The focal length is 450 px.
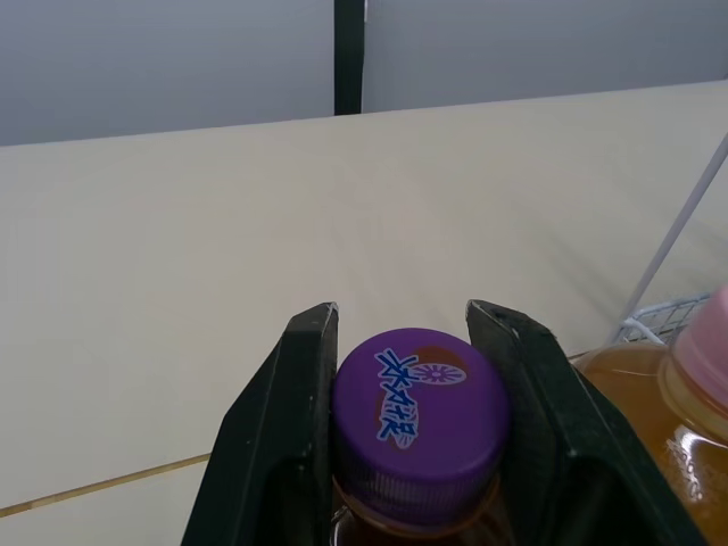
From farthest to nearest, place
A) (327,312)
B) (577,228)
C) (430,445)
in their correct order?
(577,228), (327,312), (430,445)

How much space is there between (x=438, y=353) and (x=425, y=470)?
0.073ft

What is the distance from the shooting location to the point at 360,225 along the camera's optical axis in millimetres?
368

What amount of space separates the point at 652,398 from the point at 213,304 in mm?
254

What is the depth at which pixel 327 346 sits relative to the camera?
7.9 cm

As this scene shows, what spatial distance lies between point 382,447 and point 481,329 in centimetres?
3.4

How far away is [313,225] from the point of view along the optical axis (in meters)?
0.365

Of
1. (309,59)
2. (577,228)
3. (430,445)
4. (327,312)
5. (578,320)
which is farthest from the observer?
(309,59)

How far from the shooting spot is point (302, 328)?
0.080m

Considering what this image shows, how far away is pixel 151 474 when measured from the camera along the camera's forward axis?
20.8 centimetres

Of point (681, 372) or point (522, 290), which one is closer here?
point (681, 372)

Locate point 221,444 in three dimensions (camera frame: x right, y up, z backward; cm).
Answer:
(-2.0, -2.3, -6.1)

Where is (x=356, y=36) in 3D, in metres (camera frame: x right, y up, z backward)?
(-0.013, 0.323, -0.605)

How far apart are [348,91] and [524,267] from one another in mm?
437

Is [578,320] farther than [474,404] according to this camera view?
Yes

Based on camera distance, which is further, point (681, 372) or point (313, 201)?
point (313, 201)

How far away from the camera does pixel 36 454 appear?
0.213 meters

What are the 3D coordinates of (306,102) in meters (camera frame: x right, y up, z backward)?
(-0.086, 0.246, -0.641)

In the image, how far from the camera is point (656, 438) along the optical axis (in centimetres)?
9.8

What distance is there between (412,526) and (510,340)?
0.033 metres

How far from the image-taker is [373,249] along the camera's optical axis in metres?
0.344

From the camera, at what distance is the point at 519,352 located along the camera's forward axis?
0.072 meters
